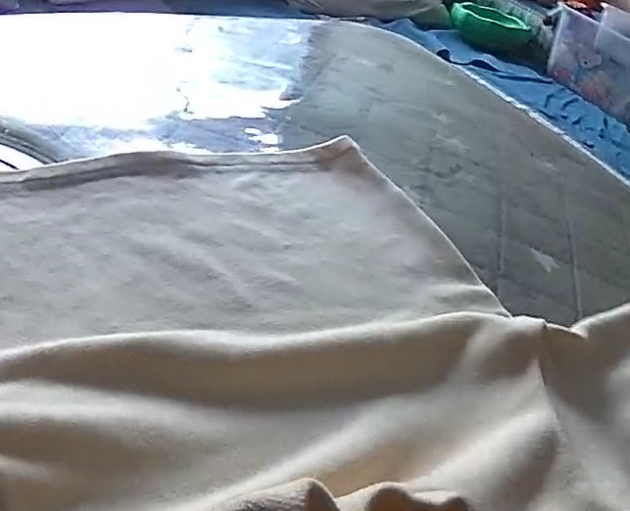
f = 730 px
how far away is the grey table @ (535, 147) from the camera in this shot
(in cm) The estimated depth of the grey table @ (535, 147) from the camera is 62.8 cm.
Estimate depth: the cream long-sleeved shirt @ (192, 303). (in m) The cream long-sleeved shirt @ (192, 303) has a depth from the camera of 0.311 m.
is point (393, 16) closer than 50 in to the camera No
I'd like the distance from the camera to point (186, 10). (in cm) Along the camera's viewing axis, point (186, 10) is 187.8 cm out.
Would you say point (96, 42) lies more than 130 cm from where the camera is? No
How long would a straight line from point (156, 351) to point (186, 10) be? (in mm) The 3D distance between point (156, 351) and point (186, 10) comes to 1779 mm.
